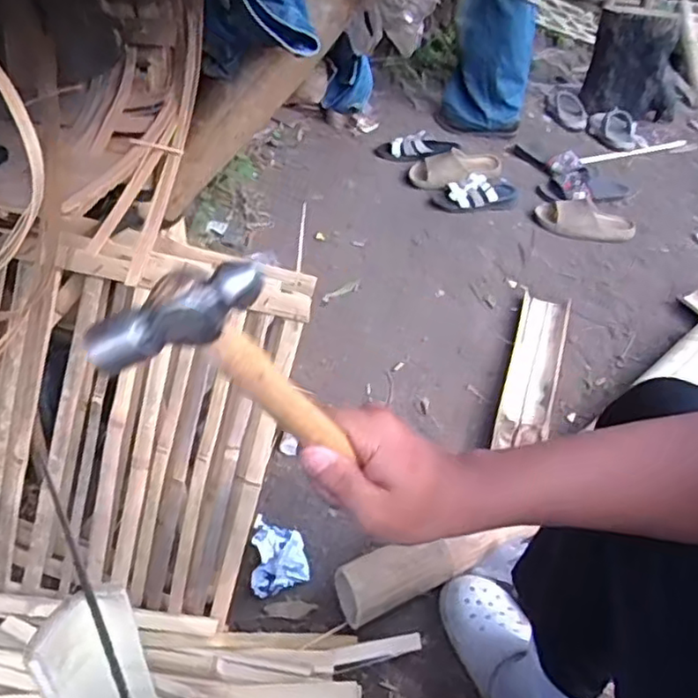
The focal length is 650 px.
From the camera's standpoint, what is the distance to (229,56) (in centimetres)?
69.6

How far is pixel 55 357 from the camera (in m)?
1.16

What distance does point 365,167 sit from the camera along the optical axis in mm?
1854

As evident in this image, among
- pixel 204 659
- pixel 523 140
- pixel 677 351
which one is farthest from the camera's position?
pixel 523 140

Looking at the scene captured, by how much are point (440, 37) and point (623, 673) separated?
2221 millimetres

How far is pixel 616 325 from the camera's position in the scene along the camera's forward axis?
1.45 m

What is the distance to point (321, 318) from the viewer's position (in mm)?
1438

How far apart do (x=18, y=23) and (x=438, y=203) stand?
120.3 centimetres

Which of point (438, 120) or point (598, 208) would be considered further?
point (438, 120)

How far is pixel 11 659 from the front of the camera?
865 millimetres

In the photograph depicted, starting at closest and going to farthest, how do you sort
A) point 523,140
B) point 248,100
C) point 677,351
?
point 248,100 → point 677,351 → point 523,140

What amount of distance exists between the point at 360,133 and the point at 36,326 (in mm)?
1332

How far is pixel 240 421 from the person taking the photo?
2.890 ft

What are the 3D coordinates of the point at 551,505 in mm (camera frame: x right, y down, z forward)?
(131, 101, 423)

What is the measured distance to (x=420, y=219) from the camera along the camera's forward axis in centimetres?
168.2

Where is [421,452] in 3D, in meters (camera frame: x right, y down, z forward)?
(0.045, 0.063, 0.400)

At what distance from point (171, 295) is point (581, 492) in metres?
0.30

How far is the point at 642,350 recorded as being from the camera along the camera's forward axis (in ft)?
4.55

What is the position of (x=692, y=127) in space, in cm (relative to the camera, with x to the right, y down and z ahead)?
(123.8, -79.9, 228.3)

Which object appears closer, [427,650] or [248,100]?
[248,100]

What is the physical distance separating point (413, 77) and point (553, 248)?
0.94 metres

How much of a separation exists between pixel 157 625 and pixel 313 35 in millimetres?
757
